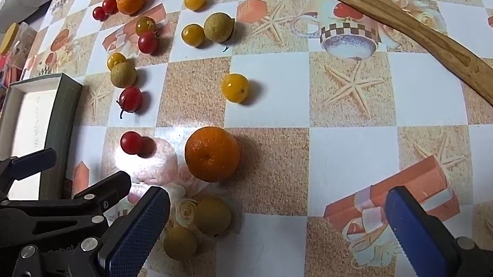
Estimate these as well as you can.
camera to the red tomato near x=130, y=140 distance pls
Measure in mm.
190
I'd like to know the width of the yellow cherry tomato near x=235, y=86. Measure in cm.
2.1
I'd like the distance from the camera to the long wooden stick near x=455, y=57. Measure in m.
0.173
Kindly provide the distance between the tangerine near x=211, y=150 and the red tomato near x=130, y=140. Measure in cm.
8.5
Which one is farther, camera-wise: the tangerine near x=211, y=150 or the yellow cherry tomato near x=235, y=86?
yellow cherry tomato
